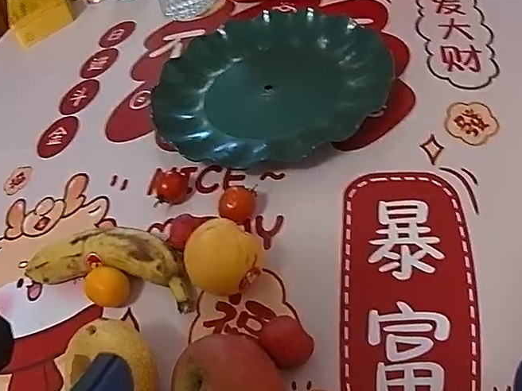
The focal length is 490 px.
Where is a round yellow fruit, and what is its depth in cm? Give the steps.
Pixel: (222, 255)
Endpoints: (189, 238), (254, 280)
Size in pixels = √((254 - 189)² + (280 - 238)²) = 77 px
Actual size ≈ 5.2 cm
Distance from the camera = focal length · actual size / size in pixels = 490 · 5.2 / 77 = 33.1 cm
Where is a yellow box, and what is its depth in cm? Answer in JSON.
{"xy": [40, 11], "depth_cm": 60.9}
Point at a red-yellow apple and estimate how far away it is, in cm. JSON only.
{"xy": [226, 388], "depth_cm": 24.9}
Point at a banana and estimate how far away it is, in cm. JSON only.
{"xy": [133, 251], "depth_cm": 34.0}
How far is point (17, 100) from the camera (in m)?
0.544
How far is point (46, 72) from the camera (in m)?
0.570
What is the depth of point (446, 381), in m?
0.292
